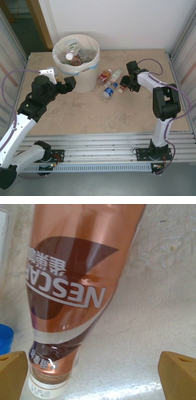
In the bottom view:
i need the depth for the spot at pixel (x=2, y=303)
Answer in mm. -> About 150 mm.
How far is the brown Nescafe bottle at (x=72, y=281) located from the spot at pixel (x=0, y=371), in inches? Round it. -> Straight line: 2 in.
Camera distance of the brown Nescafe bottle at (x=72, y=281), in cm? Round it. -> Approximately 8 cm.
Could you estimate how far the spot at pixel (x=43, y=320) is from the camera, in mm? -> Looks like 88 mm.
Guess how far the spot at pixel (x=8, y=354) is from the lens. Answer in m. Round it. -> The depth is 0.08 m.
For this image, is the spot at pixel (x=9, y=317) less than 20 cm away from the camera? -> Yes.
